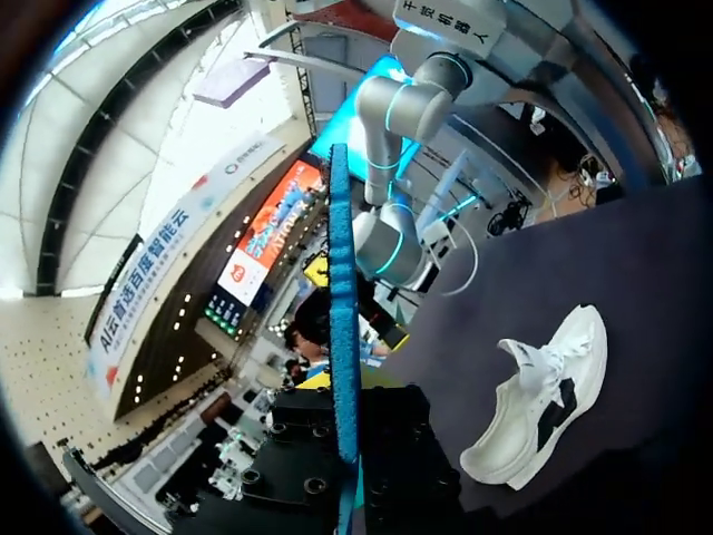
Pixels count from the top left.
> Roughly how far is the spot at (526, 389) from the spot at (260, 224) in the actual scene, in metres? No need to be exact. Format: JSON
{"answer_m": 7.0}
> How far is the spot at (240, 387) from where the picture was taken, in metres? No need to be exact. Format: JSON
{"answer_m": 6.4}
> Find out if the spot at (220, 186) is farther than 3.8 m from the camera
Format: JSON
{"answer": true}
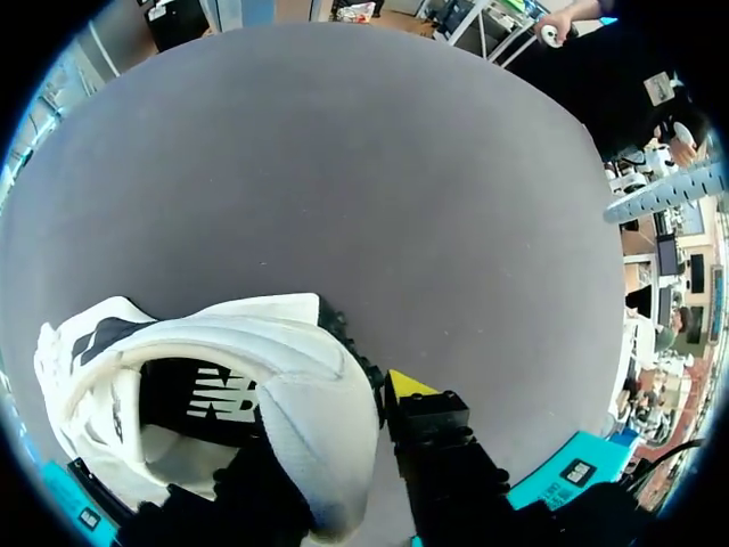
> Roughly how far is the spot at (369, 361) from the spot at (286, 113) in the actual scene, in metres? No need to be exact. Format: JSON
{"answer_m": 0.2}
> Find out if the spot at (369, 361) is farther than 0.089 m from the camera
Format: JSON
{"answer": true}
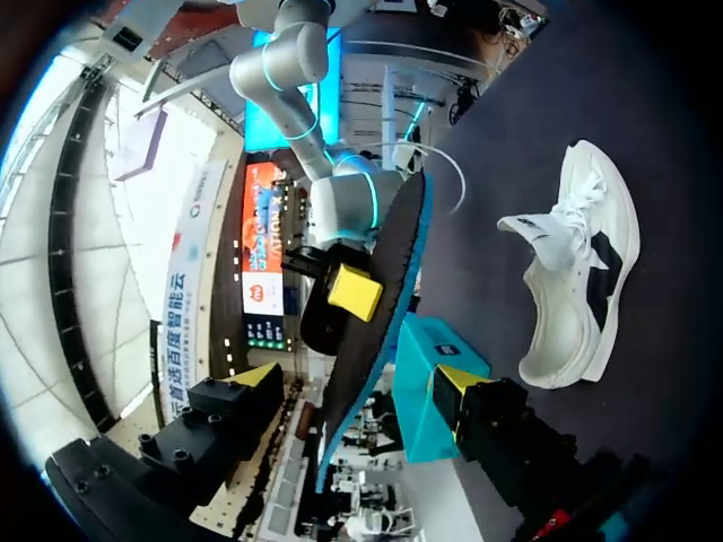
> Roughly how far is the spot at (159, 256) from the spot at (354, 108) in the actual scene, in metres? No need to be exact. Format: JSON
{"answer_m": 5.4}
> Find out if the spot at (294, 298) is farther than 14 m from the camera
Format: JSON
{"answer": false}
